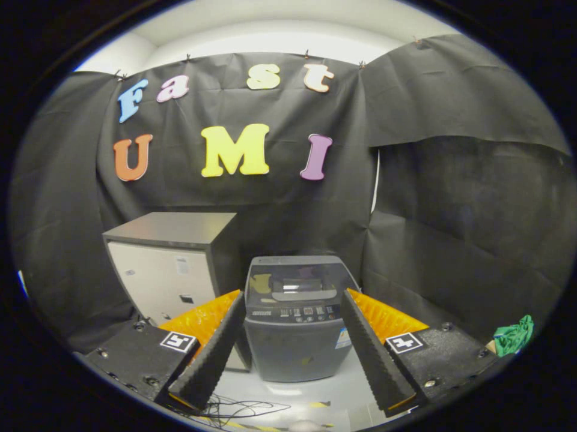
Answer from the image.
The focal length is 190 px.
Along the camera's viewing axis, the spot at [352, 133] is 0.57 m out.
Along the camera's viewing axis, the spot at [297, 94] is 0.49 m out.
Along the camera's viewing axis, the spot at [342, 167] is 0.61 m out.
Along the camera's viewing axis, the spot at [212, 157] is 0.53 m out.
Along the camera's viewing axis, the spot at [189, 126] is 0.48 m out.
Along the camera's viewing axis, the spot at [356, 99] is 0.52 m out.
